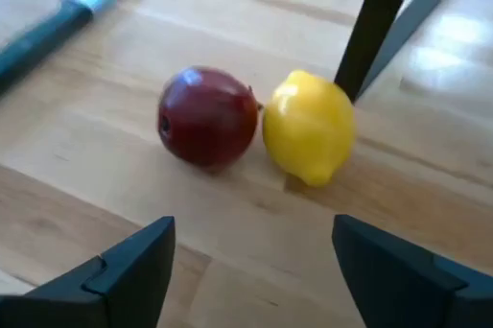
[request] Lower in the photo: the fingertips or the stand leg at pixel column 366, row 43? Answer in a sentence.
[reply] In the photo, the fingertips appear lower than the stand leg at pixel column 366, row 43.
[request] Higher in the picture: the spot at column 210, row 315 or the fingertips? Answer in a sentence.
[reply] In the picture, the fingertips appear higher than the spot at column 210, row 315.
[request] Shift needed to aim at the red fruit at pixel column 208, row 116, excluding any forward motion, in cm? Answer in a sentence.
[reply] The move is 2.0cm to the left and 3.1cm up.
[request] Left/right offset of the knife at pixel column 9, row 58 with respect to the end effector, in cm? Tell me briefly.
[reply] Looks like 14.6cm to the left.
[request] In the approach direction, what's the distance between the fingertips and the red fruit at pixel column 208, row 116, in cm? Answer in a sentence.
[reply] It's 4.0cm.
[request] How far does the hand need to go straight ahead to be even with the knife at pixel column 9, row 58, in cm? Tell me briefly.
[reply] Close to 10.3cm.
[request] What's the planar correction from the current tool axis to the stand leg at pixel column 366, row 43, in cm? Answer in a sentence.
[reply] It needs 5.5cm to the right and 6.2cm up.
